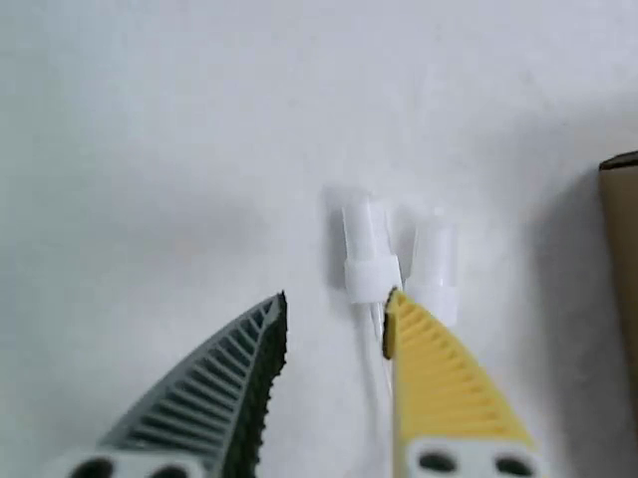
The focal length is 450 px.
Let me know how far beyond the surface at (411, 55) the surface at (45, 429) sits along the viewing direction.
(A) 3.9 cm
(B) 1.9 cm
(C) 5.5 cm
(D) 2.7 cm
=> (A)
